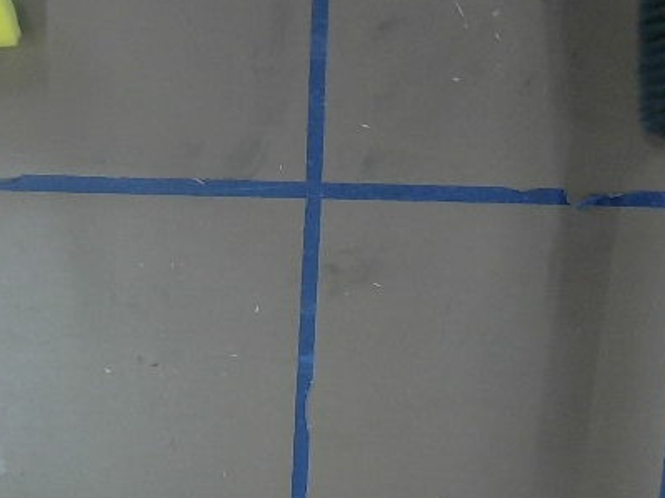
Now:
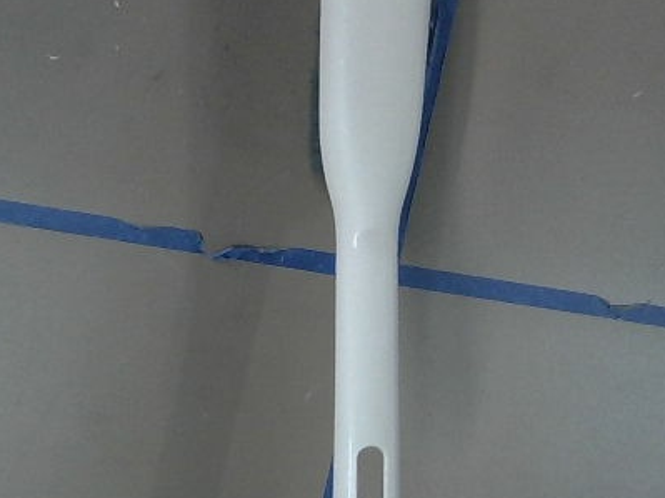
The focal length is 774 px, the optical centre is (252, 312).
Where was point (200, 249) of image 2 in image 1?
[566, 201]
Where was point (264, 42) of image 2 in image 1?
[600, 46]
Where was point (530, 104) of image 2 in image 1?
out of view
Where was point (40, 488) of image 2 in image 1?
[460, 402]
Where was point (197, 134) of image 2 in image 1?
[558, 117]
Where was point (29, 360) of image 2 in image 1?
[447, 302]
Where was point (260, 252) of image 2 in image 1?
[610, 196]
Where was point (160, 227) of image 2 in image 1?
[537, 188]
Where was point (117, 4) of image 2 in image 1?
[497, 36]
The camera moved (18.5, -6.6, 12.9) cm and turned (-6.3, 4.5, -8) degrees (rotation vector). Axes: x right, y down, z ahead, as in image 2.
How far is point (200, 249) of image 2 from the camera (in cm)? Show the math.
Same point in image 1: (566, 201)
Lens distortion: small
Without the rotation = (566, 201) rotated by (6.3, -4.5, 8) degrees = (520, 158)
Shift in x = 520 - 200 = 320 px
Pixels from centre = 520 - 252 = 268 px
Depth = (focal length × move right - pixels from centre × move ahead) / shift = (774 × 18.5 - 268 × 12.9) / 320 = (14319 - 3457.2) / 320 = 10861.8 / 320 = 33.9 cm
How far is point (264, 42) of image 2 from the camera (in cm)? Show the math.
Same point in image 1: (600, 46)
Lens distortion: small
Without the rotation = (600, 46) rotated by (6.3, -4.5, 8) degrees = (581, 6)
Shift in x = 581 - 264 = 317 px
Pixels from centre = 581 - 252 = 329 px
Depth = (focal length × move right - pixels from centre × move ahead) / shift = (774 × 18.5 - 329 × 12.9) / 317 = (14319 - 4244.1) / 317 = 10074.9 / 317 = 31.8 cm
